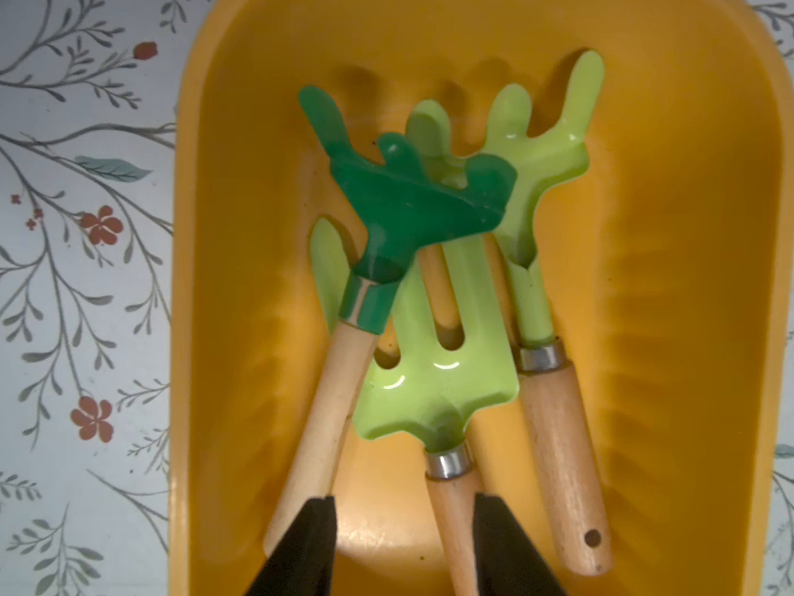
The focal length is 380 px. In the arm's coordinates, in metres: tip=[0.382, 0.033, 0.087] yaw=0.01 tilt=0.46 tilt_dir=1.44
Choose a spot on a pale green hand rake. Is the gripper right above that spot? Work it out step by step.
Pale green hand rake: pixel (436, 373)
Where the gripper would land: (387, 429)
Gap right in the image ≈ 0.020 m
Gap up in the image ≈ 0.023 m
Image right, in the arm's axes = (cos(yaw), sin(yaw)) = (cos(0.01), sin(0.01)) = (1.000, 0.010)
Image up, in the arm's axes = (-sin(yaw), cos(yaw)) = (-0.010, 1.000)
Move = gap right × image right + gap up × image up = 0.020 × (1.000, 0.010) + 0.023 × (-0.010, 1.000) = (0.020, 0.023) m
New position = tip + move = (0.382, 0.033) + (0.020, 0.023) = (0.402, 0.056) m
Distance to move = √(0.020² + 0.023²) = 0.030 m
Lined up (within 0.02 m)? 0.030 ≥ 0.02, so no
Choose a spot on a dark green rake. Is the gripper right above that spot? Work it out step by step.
Dark green rake: pixel (402, 203)
Where the gripper would land: (387, 429)
Gap right in the image ≈ 0.005 m
Gap up in the image ≈ 0.082 m
Image right, in the arm's axes = (cos(yaw), sin(yaw)) = (cos(0.01), sin(0.01)) = (1.000, 0.010)
Image up, in the arm's axes = (-sin(yaw), cos(yaw)) = (-0.010, 1.000)
Move = gap right × image right + gap up × image up = 0.005 × (1.000, 0.010) + 0.082 × (-0.010, 1.000) = (0.004, 0.082) m
New position = tip + move = (0.382, 0.033) + (0.004, 0.082) = (0.386, 0.115) m
Distance to move = √(0.004² + 0.082²) = 0.082 m
Lined up (within 0.02 m)? 0.082 ≥ 0.02, so no
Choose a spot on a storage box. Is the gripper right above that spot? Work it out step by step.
Storage box: pixel (191, 373)
Where the gripper would land: (387, 429)
Gap right in the image ≈ -0.052 m
Gap up in the image ≈ 0.034 m
Image right, in the arm's axes = (cos(yaw), sin(yaw)) = (cos(0.01), sin(0.01)) = (1.000, 0.010)
Image up, in the arm's axes = (-sin(yaw), cos(yaw)) = (-0.010, 1.000)
Move = gap right × image right + gap up × image up = -0.052 × (1.000, 0.010) + 0.034 × (-0.010, 1.000) = (-0.052, 0.033) m
New position = tip + move = (0.382, 0.033) + (-0.052, 0.033) = (0.330, 0.066) m
Distance to move = √((-0.052)² + 0.033²) = 0.062 m
Lined up (within 0.02 m)? 0.062 ≥ 0.02, so no
